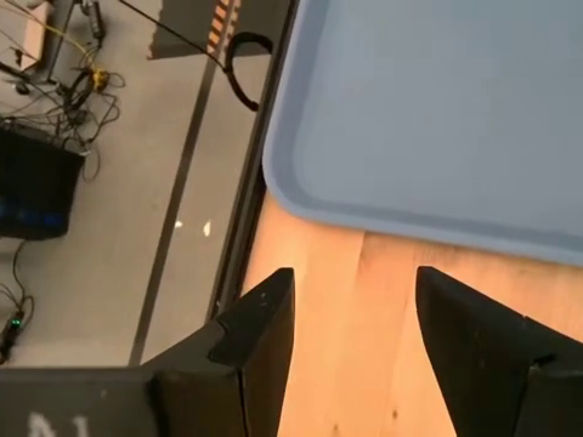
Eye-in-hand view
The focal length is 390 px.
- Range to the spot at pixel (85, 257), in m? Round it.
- I'd estimate 2.04 m.
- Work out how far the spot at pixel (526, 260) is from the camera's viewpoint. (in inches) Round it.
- 10 in, roughly.
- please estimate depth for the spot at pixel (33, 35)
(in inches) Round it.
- About 92 in from the camera.
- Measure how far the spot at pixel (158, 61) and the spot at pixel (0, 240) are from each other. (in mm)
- Just about 1556 mm.
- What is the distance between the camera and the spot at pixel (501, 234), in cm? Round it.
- Roughly 25 cm.
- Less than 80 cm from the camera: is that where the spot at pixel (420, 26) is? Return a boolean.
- True
